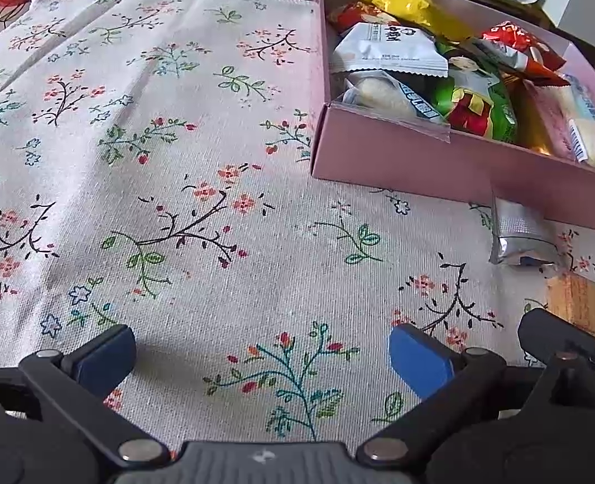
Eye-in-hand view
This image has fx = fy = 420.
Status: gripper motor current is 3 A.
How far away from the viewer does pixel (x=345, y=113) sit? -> approximately 170 mm
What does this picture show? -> A black gripper with blue pads is over a floral tablecloth, with an open pink box of wrapped snacks nearby.
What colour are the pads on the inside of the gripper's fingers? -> The pads are blue.
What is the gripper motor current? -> 3 A
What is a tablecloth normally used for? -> It is used to cover and protect a table.
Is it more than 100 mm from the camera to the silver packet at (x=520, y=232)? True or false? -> true
